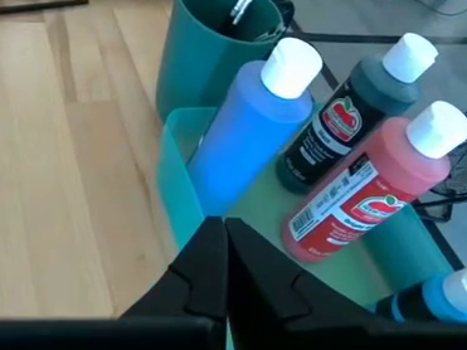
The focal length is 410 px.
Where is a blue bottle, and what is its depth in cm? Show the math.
Position in the image: (263, 112)
Edge pixels: (224, 100), (280, 148)
Apparent span = √((280 − 224)² + (148 − 100)²) = 74 px
True span ≈ 4.4 cm
Distance from the camera = focal length × true span / apparent span = 410 × 4.4 / 74 = 24.4 cm
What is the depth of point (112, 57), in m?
0.413
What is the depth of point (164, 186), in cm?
32.6
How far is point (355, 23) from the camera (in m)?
2.455
